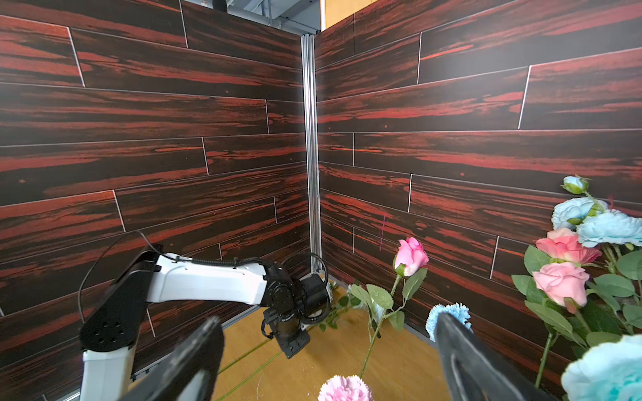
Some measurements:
<question>After going 7 cm forward, am I still short of the pink bloom at 560,279?</question>
<answer>yes</answer>
<question>So is the pink bloom at 560,279 left of the fingers, or right of them? Answer in a sentence.</question>
<answer>To line up with the pink bloom at 560,279, the gripper must shift right.</answer>
